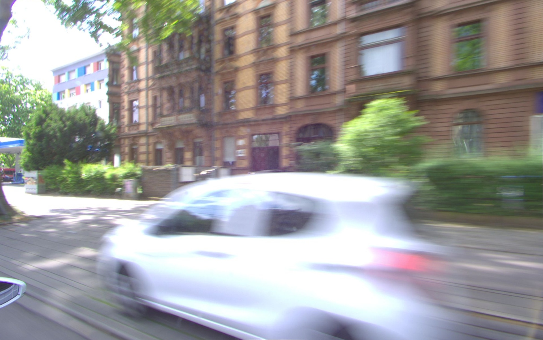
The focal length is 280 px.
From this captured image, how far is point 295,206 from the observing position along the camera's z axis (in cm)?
292

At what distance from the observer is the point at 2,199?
891 centimetres

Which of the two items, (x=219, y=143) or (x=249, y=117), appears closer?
(x=249, y=117)

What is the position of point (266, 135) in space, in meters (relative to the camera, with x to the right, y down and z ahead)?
(-0.39, -2.77, 20.22)

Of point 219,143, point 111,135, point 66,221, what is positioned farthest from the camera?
point 111,135

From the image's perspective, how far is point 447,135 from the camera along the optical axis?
12.8 m

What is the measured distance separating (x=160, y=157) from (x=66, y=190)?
706cm

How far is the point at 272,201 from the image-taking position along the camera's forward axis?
2.46 m

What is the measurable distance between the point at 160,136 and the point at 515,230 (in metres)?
20.3

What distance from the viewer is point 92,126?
2211cm

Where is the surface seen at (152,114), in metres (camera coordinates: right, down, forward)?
(-9.83, -4.80, 22.83)

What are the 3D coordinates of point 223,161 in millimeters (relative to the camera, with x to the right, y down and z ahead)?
(-3398, -950, 19402)

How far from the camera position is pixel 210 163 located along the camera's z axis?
19.5m

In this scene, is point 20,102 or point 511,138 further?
point 20,102

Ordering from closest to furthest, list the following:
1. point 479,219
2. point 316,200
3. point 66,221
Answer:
point 316,200
point 479,219
point 66,221

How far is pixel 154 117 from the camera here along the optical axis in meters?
22.8

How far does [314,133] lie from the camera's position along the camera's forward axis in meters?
19.7

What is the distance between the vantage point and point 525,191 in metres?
6.85

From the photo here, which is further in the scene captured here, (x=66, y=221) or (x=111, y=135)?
(x=111, y=135)

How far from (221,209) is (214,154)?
16524 millimetres

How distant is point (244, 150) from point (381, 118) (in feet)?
34.1

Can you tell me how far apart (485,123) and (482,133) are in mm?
436

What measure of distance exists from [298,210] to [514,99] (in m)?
13.5
